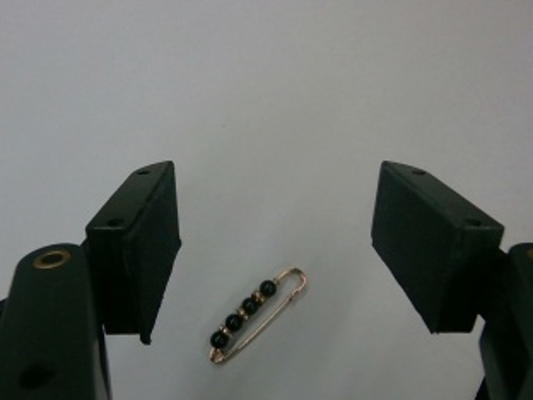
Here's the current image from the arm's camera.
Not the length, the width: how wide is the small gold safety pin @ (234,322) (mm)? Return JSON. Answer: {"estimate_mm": 15}
